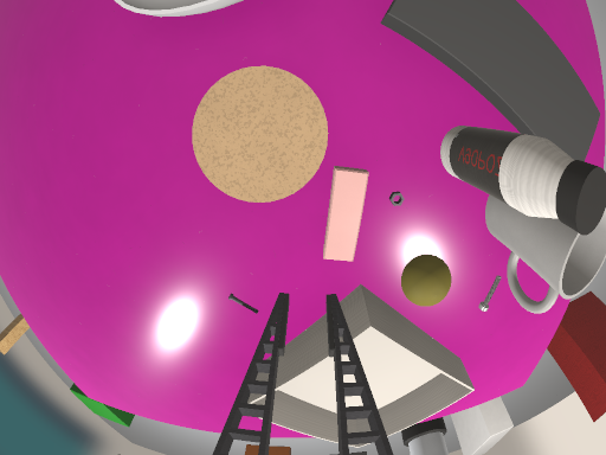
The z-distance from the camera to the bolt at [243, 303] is 9.1 in.
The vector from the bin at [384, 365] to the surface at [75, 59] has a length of 18.5 in.
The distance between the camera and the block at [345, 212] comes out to 7.2 in.
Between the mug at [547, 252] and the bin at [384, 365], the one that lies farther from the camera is the bin.
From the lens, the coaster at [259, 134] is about 6.8 in away.
